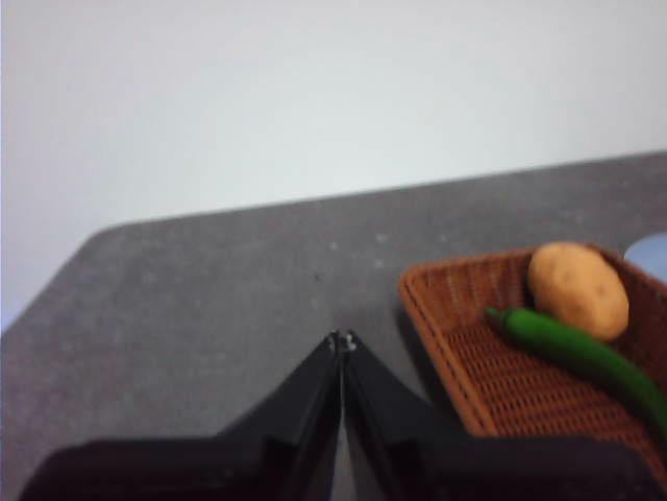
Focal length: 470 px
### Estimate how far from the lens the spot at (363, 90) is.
75.5 cm.

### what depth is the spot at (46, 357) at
46.7 cm.

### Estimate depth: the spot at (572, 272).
37.6 cm.

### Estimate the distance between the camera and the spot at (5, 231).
75.9 cm.

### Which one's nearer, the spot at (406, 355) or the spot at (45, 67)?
The spot at (406, 355).

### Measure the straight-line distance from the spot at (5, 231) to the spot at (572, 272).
81.7 cm.

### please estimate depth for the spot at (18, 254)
77.8 cm.

